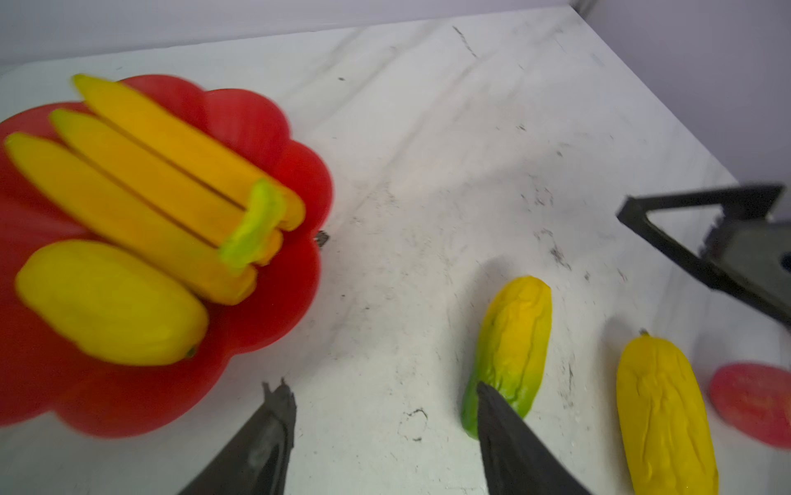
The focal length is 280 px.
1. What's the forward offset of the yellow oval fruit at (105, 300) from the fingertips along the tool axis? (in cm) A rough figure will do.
7 cm
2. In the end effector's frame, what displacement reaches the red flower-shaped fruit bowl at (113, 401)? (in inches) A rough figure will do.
left 6 in, down 2 in and forward 2 in
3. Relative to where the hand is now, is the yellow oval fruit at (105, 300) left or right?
left
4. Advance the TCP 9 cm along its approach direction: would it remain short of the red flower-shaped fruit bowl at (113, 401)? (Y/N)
N
